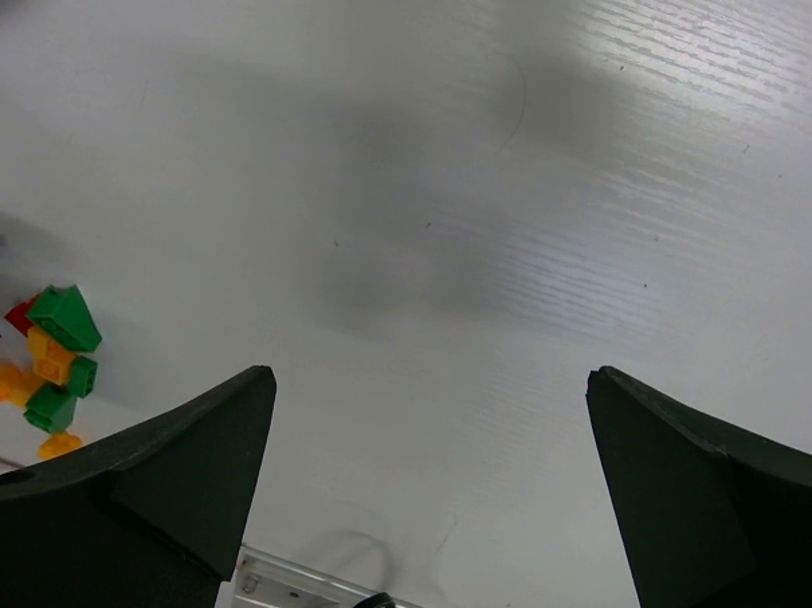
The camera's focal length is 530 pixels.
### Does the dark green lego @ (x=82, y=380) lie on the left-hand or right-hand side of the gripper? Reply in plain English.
Horizontally, the dark green lego @ (x=82, y=380) is offset from the gripper to the left.

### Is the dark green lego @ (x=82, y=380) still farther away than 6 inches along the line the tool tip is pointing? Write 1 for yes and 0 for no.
0

